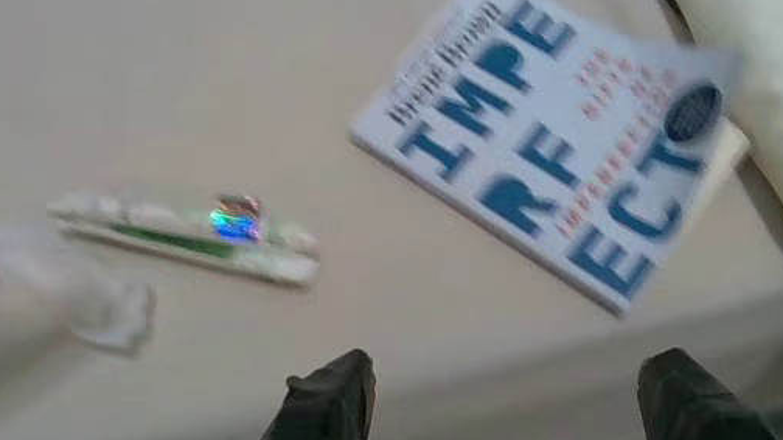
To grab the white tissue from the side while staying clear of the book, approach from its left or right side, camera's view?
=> left
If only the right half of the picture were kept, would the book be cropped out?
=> no
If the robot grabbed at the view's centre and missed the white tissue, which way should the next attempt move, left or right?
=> left
